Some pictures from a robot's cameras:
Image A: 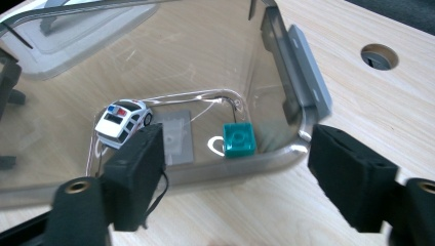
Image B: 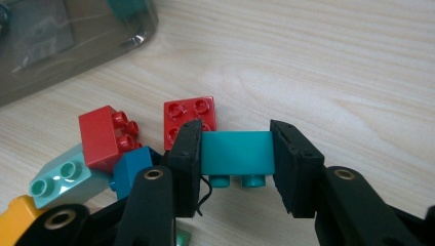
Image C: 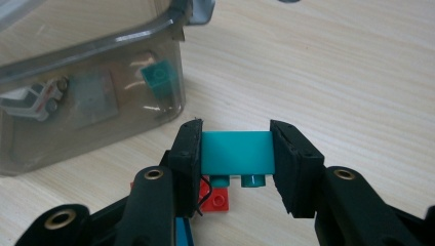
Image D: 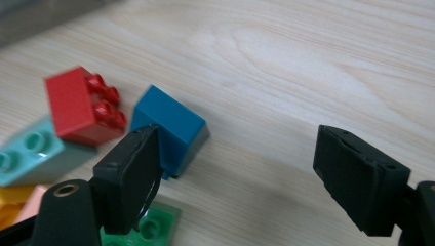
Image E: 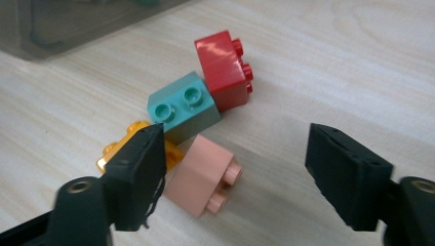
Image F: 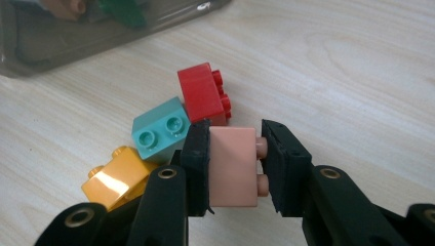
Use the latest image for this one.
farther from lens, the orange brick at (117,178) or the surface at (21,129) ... The surface at (21,129).
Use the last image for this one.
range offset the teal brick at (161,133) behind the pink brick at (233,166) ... 0.04 metres.
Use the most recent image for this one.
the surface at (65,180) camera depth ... 0.15 metres.
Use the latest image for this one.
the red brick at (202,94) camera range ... 0.12 metres.
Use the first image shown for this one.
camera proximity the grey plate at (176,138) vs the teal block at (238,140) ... The teal block.
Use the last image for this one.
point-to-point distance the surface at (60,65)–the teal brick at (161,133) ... 0.12 metres.
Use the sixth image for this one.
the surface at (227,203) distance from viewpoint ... 0.08 metres.
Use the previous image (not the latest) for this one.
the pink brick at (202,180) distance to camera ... 0.10 metres.
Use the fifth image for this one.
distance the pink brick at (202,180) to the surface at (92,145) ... 0.09 metres.
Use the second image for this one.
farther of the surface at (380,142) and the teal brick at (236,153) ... The surface at (380,142).
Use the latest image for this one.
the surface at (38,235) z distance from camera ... 0.14 metres.
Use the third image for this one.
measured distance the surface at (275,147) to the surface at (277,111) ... 0.16 metres.
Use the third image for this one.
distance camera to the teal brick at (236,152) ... 0.09 metres.
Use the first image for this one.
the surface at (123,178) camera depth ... 0.07 metres.
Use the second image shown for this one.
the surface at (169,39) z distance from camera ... 0.18 metres.
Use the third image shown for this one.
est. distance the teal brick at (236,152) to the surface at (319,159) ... 0.03 metres.
